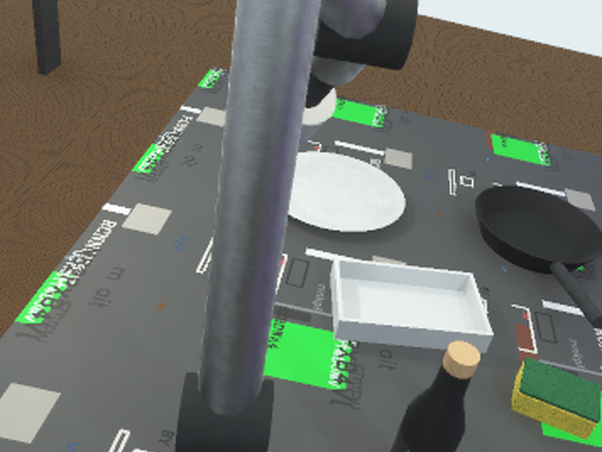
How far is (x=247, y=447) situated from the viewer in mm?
579

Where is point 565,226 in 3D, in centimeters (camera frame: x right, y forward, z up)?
(50.7, 121.6, 0.0)

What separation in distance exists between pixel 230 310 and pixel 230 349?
0.123 feet

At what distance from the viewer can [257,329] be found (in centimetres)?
54.6

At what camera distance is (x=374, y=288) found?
3.244ft

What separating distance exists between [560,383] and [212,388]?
49.5cm

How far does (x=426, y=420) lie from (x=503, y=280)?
0.52m

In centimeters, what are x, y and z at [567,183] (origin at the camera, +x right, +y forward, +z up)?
(58.1, 138.7, 9.2)

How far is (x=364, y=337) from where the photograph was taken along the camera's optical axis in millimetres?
890

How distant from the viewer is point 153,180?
1144mm

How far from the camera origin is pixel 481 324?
92.5cm

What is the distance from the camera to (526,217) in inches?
48.56

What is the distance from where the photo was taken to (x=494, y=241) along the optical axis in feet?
3.62

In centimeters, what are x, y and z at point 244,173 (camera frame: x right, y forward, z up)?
(-4.1, 48.7, 3.8)

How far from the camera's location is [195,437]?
1.878ft
